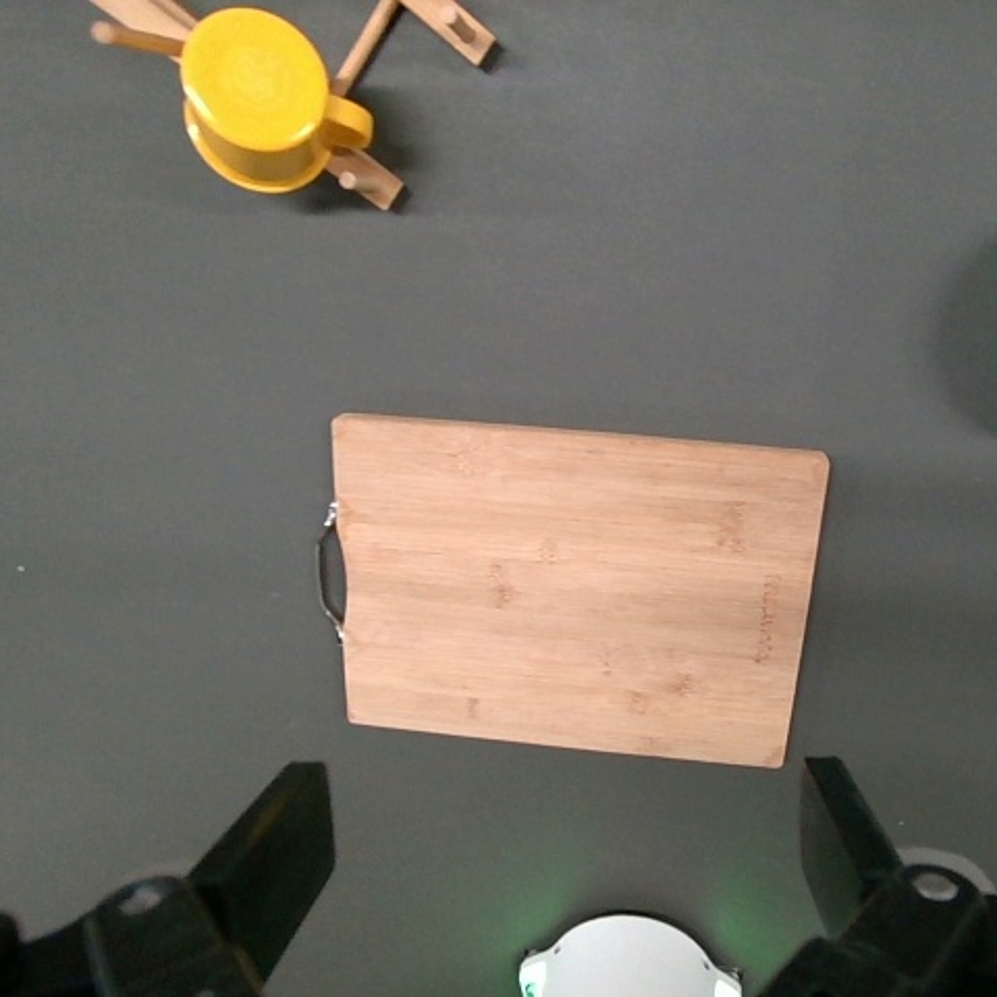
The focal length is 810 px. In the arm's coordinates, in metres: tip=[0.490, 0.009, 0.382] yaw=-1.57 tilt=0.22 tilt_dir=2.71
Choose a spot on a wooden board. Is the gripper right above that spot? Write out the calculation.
Wooden board: at (559, 586)
Where the gripper would land: (656, 435)
Offset right in the image ≈ -0.068 m
Offset up in the image ≈ -0.106 m
Image right, in the arm's axes = (cos(yaw), sin(yaw)) = (cos(-1.57), sin(-1.57)) = (0.001, -1.000)
Image up, in the arm's axes = (-sin(yaw), cos(yaw)) = (1.000, 0.001)
Move = offset right × image right + offset up × image up = -0.068 × (0.001, -1.000) + (-0.106) × (1.000, 0.001) = (-0.106, 0.068) m
Target = tip + move = (0.490, 0.009) + (-0.106, 0.068) = (0.384, 0.077) m
Distance to move = √((-0.106)² + 0.068²) = 0.126 m
Lined up (within 0.02 m)? 0.126 ≥ 0.02, so no
